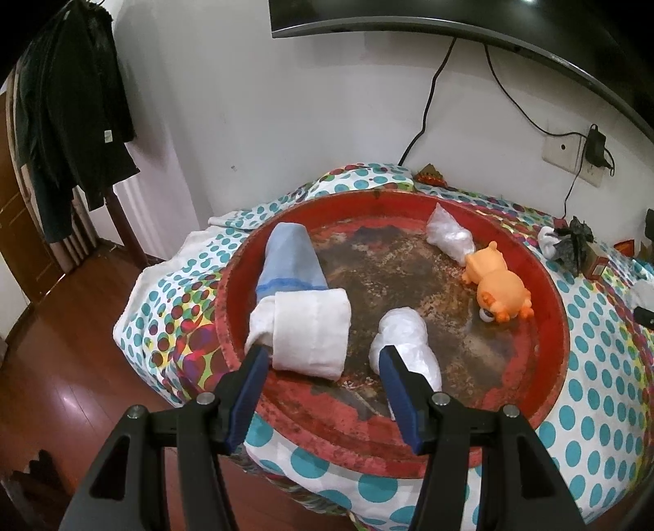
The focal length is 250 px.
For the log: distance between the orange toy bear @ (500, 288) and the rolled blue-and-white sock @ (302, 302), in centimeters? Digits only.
16.5
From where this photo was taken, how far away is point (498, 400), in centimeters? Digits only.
13.9
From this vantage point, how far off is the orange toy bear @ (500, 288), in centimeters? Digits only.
17.4
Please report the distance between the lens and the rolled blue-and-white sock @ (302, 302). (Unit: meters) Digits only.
0.163
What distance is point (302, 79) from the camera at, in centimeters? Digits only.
39.3
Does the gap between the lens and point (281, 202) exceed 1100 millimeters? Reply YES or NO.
NO
